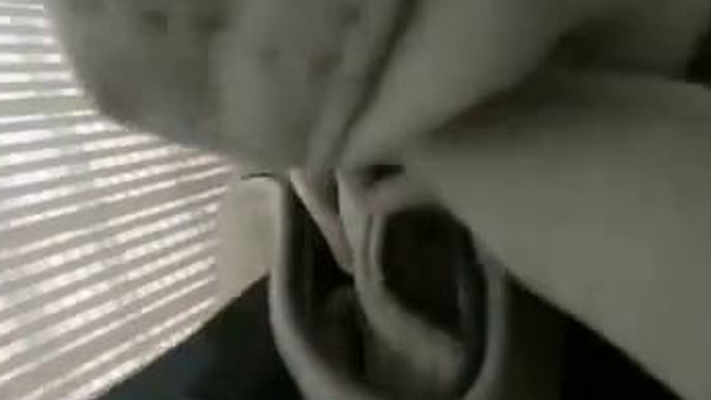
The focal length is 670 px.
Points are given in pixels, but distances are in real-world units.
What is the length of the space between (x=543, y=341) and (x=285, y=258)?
0.031 metres

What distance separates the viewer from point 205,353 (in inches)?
2.74

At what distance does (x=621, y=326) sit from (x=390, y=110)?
3.0 centimetres

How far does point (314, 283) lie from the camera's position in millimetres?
81

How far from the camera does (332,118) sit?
70 mm

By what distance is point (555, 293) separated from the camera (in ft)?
0.214

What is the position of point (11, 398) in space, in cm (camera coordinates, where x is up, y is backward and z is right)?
(-9.8, -34.1, -17.0)

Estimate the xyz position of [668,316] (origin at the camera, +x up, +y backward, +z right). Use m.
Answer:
(-0.010, -0.057, 0.027)

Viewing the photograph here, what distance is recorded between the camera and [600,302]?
61 mm

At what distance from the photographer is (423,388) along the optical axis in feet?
0.248

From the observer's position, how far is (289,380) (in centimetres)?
7.3

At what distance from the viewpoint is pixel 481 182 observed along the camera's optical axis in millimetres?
68

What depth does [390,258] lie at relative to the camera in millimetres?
76

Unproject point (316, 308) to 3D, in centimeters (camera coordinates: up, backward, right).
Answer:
(-1.3, -8.1, -0.5)
